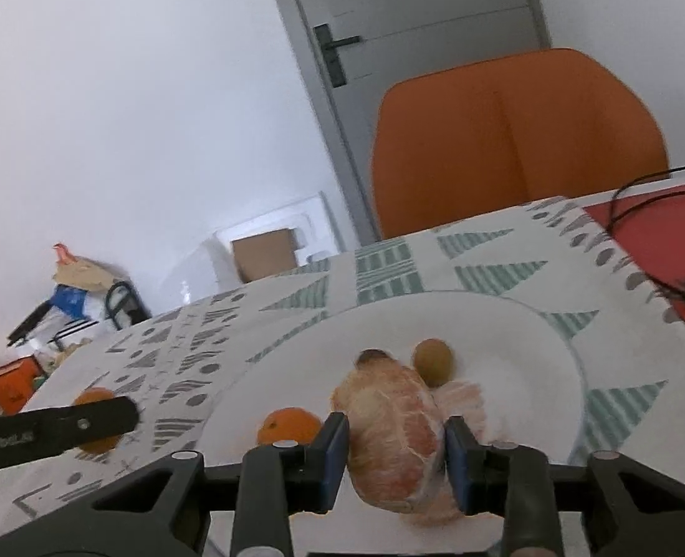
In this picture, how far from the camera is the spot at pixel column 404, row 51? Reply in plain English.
It's 5 ft away.
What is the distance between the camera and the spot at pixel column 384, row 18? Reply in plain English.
Roughly 5 ft from the viewpoint.
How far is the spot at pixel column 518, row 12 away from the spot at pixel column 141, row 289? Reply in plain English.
About 6 ft.
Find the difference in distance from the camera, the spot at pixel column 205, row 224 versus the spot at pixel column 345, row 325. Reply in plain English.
5 ft more distance.
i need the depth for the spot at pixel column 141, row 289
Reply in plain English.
I'd say 6 ft.
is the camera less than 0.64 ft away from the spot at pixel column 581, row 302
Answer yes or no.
no
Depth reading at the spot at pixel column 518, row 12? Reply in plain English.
Maybe 4 ft.
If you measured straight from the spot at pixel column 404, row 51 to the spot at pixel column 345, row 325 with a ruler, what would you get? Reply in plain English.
That's roughly 5 ft.
